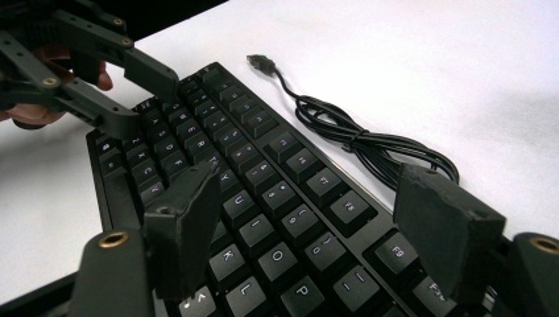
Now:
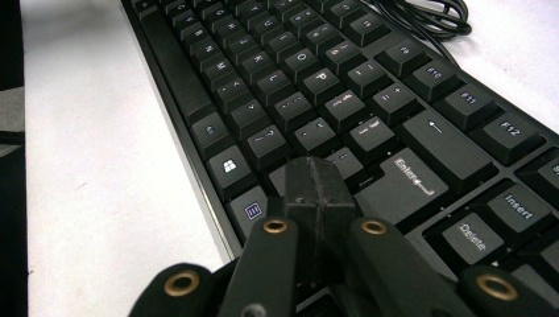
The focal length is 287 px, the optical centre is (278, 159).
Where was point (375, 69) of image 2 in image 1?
[365, 281]
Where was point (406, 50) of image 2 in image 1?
[400, 252]
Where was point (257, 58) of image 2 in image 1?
[227, 254]
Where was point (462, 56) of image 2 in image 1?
hidden
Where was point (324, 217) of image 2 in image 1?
on the gripper
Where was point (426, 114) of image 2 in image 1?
out of view
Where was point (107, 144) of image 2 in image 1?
out of view
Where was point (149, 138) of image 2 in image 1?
out of view
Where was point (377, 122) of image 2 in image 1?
out of view
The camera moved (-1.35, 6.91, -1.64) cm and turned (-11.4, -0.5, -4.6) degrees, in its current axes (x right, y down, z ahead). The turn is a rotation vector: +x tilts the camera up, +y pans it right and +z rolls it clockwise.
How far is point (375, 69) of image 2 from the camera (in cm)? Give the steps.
In image 1: (365, 281)
Lens distortion: small
With the camera's turn undone = (365, 281) rotated by (11.4, 0.5, 4.6) degrees = (355, 224)
Shift in y = 224 - 69 = 155 px
Pixels from centre = 224 - 159 = 65 px
Depth = (focal length * move down - pixels from centre * move ahead) / shift = (287 * 6.91 - 65 * (-1.64)) / 155 = (1983.17 - (-106.6)) / 155 = 2089.77 / 155 = 13.5 cm
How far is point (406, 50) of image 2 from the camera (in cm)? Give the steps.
In image 1: (400, 252)
Lens distortion: small
With the camera's turn undone = (400, 252) rotated by (11.4, 0.5, 4.6) degrees = (392, 201)
Shift in y = 201 - 50 = 151 px
Pixels from centre = 201 - 159 = 42 px
Depth = (focal length * move down - pixels from centre * move ahead) / shift = (287 * 6.91 - 42 * (-1.64)) / 151 = (1983.17 - (-68.88)) / 151 = 2052.05 / 151 = 13.6 cm
